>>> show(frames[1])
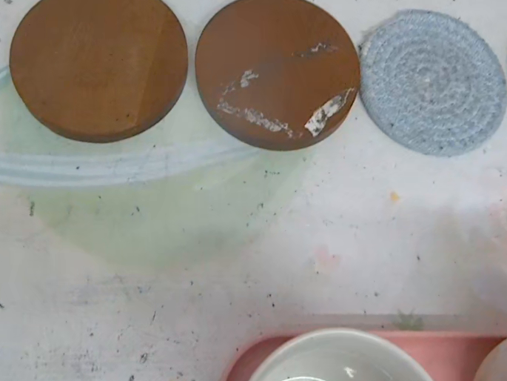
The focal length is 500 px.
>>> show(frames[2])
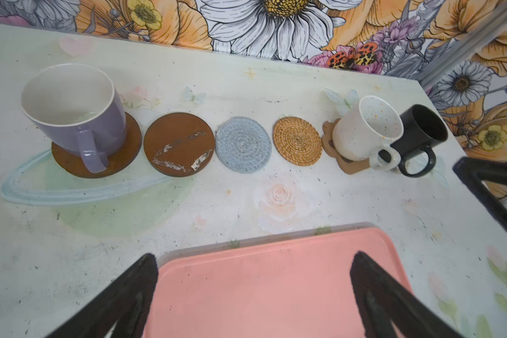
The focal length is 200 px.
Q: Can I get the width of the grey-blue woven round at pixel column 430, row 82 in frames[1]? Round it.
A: Something like 4 in.
